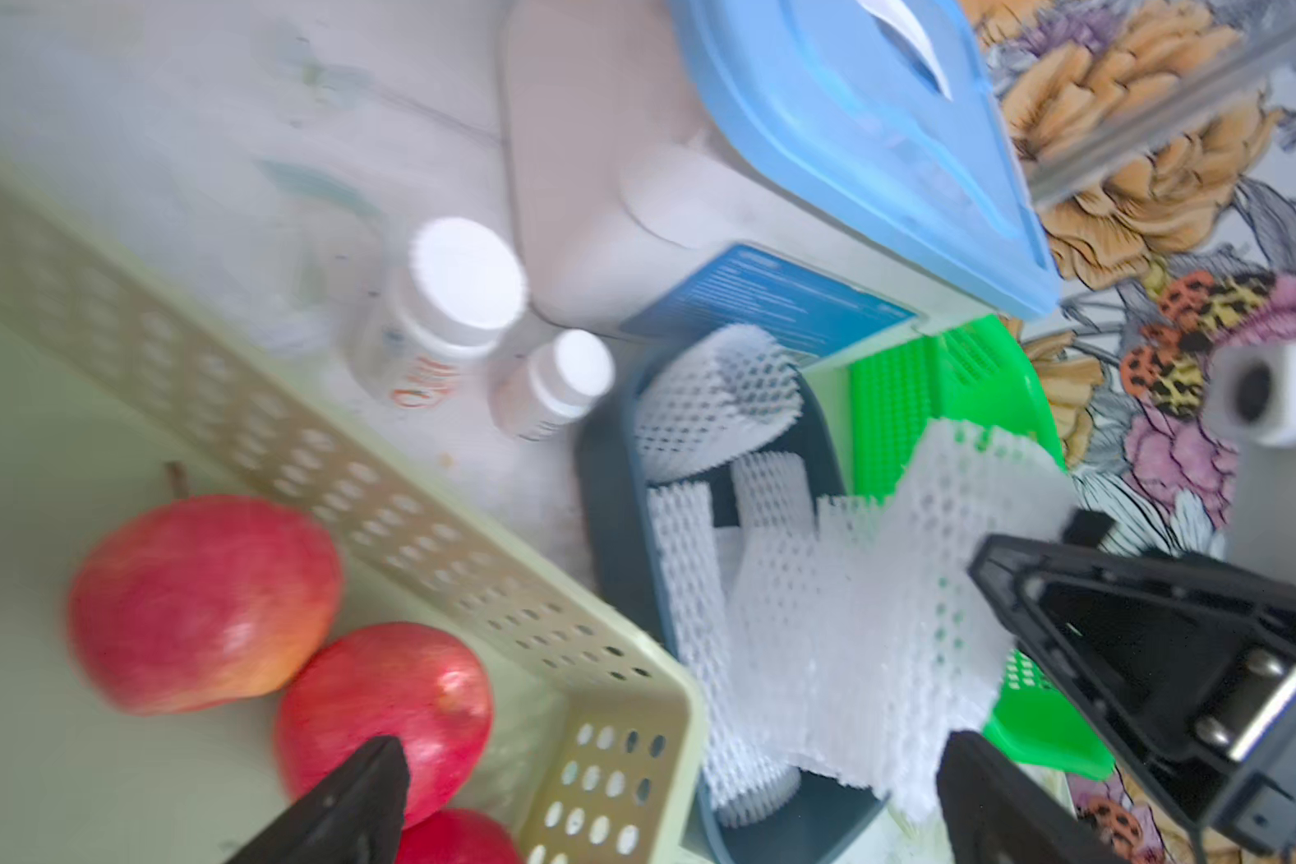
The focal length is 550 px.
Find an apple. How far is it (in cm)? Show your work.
Position in the image: (206, 592)
Edge pixels: (181, 500), (227, 701)
Apparent size = sqrt((227 - 181)^2 + (701 - 500)^2) = 206 px
Actual size ≈ 5.3 cm
Depth = focal length * actual size / apparent size = 550 * 5.3 / 206 = 14.2 cm
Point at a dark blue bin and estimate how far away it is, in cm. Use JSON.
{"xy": [771, 856], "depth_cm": 25.5}
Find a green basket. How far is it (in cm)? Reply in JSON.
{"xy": [897, 400], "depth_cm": 45.6}
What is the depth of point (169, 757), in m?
0.172
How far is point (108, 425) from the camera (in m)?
0.183
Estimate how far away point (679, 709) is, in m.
0.209
